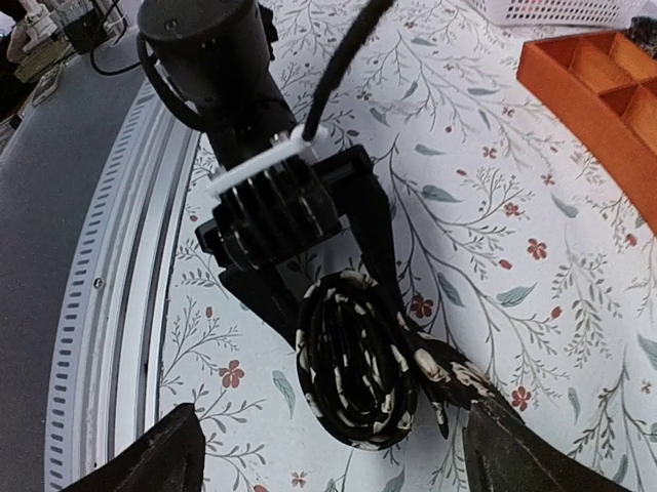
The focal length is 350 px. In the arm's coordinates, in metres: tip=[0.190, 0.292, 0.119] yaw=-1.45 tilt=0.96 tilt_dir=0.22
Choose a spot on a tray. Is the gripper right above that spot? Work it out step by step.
Tray: pixel (596, 79)
Spot straight below the gripper: (351, 422)
Gap right in the image ~ 0.282 m
Gap up in the image ~ 0.282 m
Image right, in the arm's axes = (cos(yaw), sin(yaw)) = (cos(-1.45), sin(-1.45)) = (0.121, -0.993)
Image up, in the arm's axes = (-sin(yaw), cos(yaw)) = (0.993, 0.121)
Move = gap right * image right + gap up * image up = 0.282 * (0.121, -0.993) + 0.282 * (0.993, 0.121) = (0.314, -0.246) m
Goal = tip + move = (0.190, 0.292) + (0.314, -0.246) = (0.504, 0.046) m
Distance to move = sqrt(0.314**2 + (-0.246)**2) = 0.399 m
Lined up (within 0.02 m)? 0.399 >= 0.02, so no
